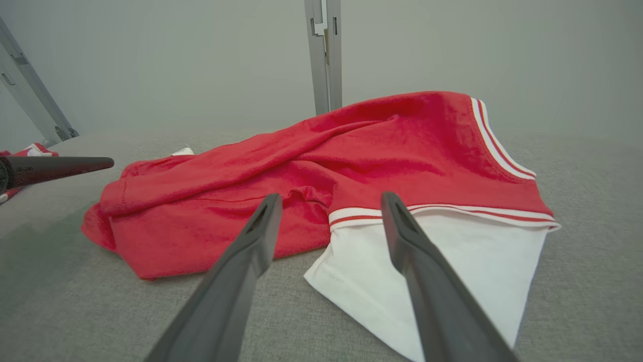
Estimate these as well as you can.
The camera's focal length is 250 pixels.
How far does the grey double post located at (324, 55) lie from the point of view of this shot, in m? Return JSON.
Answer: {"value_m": 0.611}
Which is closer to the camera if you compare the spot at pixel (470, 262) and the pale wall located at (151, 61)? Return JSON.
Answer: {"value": "spot at pixel (470, 262)"}
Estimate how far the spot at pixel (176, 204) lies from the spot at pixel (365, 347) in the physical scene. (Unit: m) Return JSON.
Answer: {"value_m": 0.189}
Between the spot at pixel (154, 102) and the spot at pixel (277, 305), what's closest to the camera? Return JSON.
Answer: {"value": "spot at pixel (277, 305)"}
